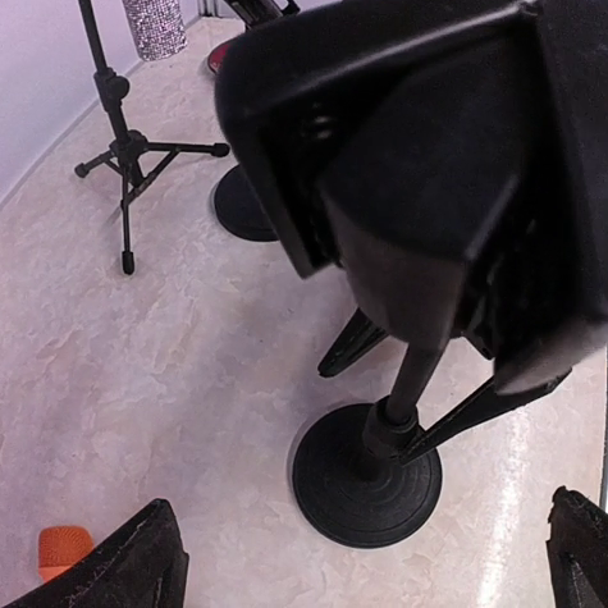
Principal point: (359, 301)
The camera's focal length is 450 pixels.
Operator: Along the camera's axes (x right, y forward, z up), how many m is the microphone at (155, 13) from the gripper's fingertips in x, in y, and in z? Make each value positive if it lies on that axis's positive side of the fingertips.
Robot: [-0.135, 0.139, 0.239]
